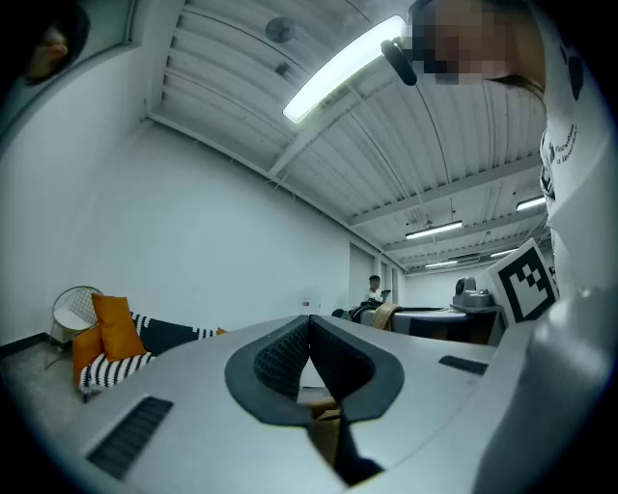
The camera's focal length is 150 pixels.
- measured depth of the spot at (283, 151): 183.5 centimetres
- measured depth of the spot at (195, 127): 131.0 centimetres
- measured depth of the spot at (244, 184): 194.7 centimetres
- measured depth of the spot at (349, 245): 340.6 centimetres
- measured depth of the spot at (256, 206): 201.5 centimetres
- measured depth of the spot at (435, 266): 473.8 centimetres
